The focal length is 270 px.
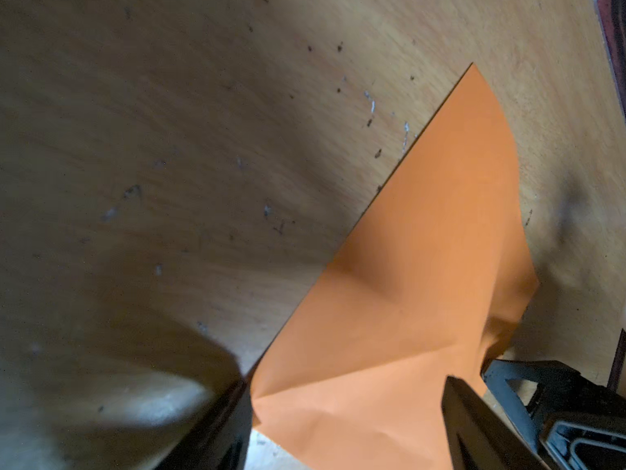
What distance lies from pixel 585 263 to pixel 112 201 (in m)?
0.434

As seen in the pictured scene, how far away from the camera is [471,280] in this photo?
162 mm

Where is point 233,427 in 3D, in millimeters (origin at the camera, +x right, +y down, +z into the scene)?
(-21, 50, 79)

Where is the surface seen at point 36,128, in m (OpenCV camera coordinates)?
(-0.061, -0.022, 0.070)

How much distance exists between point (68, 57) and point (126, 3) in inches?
0.72

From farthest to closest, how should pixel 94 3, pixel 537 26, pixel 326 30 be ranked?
pixel 537 26 → pixel 326 30 → pixel 94 3

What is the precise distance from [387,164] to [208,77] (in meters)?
0.074

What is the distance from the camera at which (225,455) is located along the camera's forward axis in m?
0.076

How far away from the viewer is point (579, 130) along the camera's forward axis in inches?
8.98

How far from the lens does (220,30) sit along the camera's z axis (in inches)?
3.29

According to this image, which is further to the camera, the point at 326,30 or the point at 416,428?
the point at 416,428

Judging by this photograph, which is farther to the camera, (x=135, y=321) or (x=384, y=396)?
(x=384, y=396)

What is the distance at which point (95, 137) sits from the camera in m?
0.074

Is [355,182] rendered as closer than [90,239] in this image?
No

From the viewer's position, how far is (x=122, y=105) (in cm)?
7.6

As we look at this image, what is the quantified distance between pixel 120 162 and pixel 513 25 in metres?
0.213

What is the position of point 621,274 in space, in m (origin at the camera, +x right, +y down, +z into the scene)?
(0.518, 0.061, 0.404)

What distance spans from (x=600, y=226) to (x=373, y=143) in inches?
14.97

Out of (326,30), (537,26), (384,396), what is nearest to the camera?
(326,30)

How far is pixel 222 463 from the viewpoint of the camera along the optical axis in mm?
75

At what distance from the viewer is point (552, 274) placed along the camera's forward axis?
239 millimetres

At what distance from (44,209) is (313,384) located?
0.330 ft

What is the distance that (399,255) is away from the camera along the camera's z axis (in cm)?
13.0
